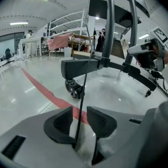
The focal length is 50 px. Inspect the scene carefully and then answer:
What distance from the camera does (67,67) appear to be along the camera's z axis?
11.0 cm

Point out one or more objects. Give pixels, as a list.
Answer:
- thin black cable [83,89]

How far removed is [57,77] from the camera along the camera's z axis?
0.872 ft

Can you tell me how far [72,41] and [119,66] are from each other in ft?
5.233

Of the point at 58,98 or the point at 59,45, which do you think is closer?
the point at 58,98

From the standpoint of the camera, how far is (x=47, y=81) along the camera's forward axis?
8.86 inches

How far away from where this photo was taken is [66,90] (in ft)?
0.651

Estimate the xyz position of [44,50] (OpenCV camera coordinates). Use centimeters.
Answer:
(-230.2, -198.8, 214.0)

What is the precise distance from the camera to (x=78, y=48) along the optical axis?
1.567 metres

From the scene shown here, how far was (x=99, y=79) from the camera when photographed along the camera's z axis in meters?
0.327

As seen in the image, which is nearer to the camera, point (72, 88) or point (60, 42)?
point (72, 88)

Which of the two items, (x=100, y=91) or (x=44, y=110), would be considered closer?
(x=44, y=110)

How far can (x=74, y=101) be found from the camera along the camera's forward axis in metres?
0.162

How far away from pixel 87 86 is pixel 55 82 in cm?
15.8

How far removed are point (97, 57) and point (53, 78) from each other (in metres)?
0.260

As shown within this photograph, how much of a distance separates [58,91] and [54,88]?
3.0cm

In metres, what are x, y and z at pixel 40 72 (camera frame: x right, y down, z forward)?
(-0.334, -0.094, 0.304)

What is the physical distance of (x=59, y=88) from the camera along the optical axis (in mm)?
201
